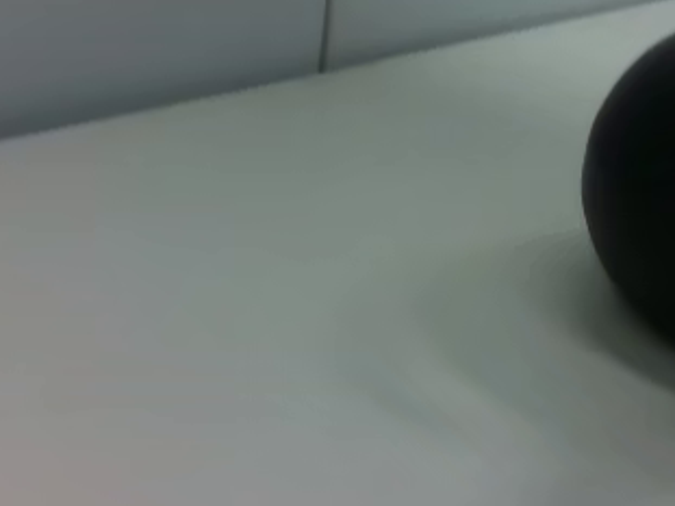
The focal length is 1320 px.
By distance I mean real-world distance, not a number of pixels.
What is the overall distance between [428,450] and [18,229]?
15.8 centimetres

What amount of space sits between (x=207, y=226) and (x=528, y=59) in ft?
0.891

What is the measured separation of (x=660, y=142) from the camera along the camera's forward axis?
35.1 cm

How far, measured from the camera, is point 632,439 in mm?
331

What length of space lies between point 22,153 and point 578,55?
31.0cm

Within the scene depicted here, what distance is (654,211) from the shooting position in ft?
1.148

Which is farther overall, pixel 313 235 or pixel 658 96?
pixel 313 235

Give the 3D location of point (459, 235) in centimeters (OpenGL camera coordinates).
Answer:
(4.0, 0.6, -43.5)

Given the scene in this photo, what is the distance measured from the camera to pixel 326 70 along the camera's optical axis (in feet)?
1.956

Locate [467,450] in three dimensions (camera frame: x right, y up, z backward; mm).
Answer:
(31, -47, -320)

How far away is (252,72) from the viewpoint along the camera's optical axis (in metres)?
0.562

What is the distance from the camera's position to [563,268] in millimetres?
420

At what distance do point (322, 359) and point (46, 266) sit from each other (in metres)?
0.090

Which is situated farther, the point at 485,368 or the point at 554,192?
the point at 554,192

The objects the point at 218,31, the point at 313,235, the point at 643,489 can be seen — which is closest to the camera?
the point at 643,489

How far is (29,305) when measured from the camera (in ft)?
1.193

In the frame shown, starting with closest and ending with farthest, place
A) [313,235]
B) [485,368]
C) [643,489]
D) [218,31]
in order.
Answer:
[643,489] < [485,368] < [313,235] < [218,31]

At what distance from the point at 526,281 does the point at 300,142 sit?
12.9cm

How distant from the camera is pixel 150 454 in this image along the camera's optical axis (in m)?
0.305

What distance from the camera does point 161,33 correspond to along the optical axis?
1.700 feet

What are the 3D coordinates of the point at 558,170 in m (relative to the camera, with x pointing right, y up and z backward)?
(0.085, 0.032, -0.504)

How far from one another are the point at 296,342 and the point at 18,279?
8.2 centimetres

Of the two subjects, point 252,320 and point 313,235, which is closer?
point 252,320
